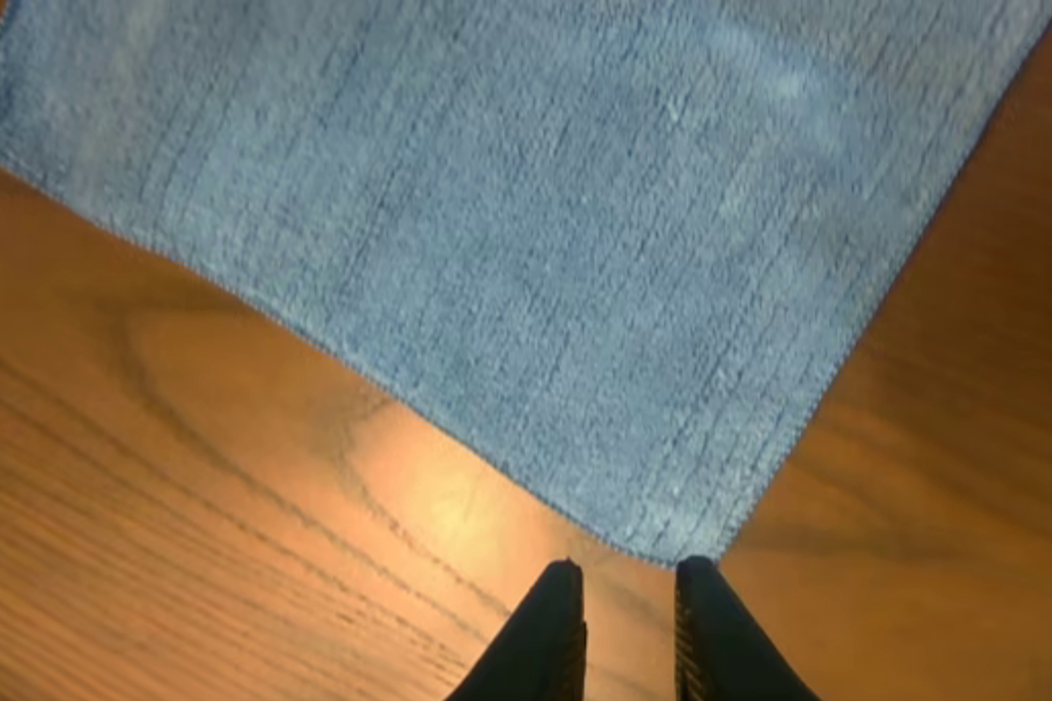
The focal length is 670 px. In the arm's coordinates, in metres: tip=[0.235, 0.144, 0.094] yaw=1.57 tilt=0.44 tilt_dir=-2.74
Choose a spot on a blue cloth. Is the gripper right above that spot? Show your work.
Blue cloth: pixel (570, 203)
Where the gripper would land: (686, 472)
Gap right in the picture ≈ -0.036 m
Gap up in the picture ≈ 0.081 m
Picture right, in the arm's axes = (cos(yaw), sin(yaw)) = (cos(1.57), sin(1.57)) = (0.001, 1.000)
Picture up, in the arm's axes = (-sin(yaw), cos(yaw)) = (-1.000, 0.001)
Move = gap right * picture right + gap up * picture up = -0.036 * (0.001, 1.000) + 0.081 * (-1.000, 0.001) = (-0.081, -0.036) m
New position = tip + move = (0.235, 0.144) + (-0.081, -0.036) = (0.154, 0.108) m
Distance to move = sqrt((-0.081)^2 + (-0.036)^2) = 0.089 m
Lined up (within 0.02 m)? 0.089 >= 0.02, so no
